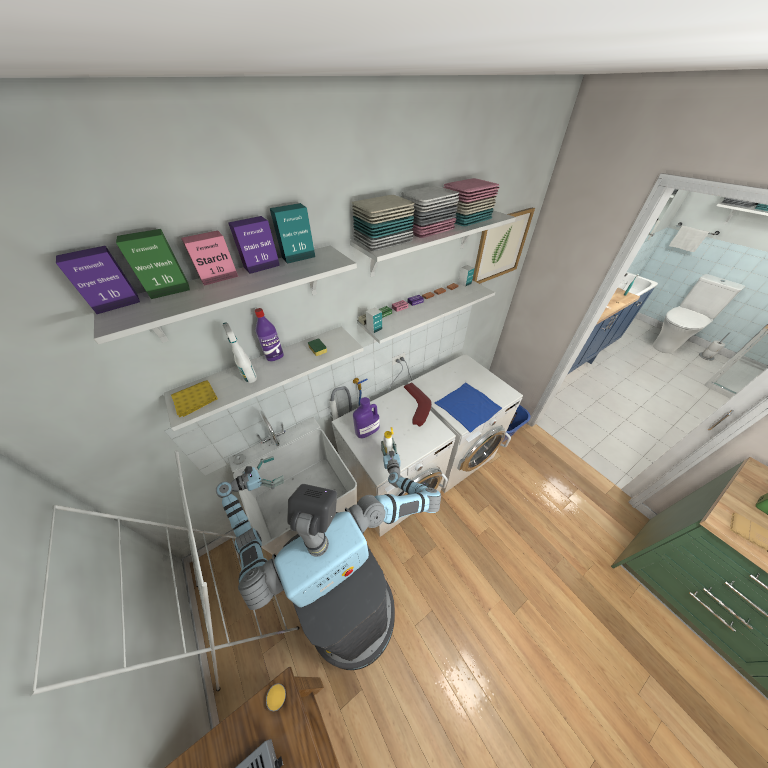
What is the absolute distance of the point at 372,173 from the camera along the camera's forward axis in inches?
50.71

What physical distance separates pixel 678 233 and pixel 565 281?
9.057ft

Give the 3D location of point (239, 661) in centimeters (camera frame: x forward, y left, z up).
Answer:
(178.0, 86.3, -165.6)

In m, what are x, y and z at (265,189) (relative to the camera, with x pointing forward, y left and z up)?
(1.104, 0.439, 0.720)

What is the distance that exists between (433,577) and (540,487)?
1173 millimetres

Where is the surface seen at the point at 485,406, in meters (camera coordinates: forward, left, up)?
(2.039, -0.694, -0.154)

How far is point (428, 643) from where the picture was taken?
71.88 inches

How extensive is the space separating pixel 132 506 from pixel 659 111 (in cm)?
333.2

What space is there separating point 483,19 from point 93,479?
1.972 metres

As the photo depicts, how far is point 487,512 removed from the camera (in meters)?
2.376

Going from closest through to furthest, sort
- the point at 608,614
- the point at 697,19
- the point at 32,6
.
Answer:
the point at 32,6 → the point at 697,19 → the point at 608,614

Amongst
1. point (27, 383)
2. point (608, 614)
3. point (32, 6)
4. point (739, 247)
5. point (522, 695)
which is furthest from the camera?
point (739, 247)

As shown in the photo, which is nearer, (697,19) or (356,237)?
(697,19)

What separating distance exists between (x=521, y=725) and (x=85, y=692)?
199.2 centimetres

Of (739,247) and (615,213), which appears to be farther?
(739,247)

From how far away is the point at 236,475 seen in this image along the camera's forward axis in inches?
67.71

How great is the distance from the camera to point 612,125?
1598 mm

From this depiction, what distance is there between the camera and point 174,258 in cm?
101.4

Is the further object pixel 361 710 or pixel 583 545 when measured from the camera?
pixel 583 545

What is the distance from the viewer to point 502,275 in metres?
2.276

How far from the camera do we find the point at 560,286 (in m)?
2.173

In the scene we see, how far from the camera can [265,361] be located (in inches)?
57.99

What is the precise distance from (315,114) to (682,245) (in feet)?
14.906
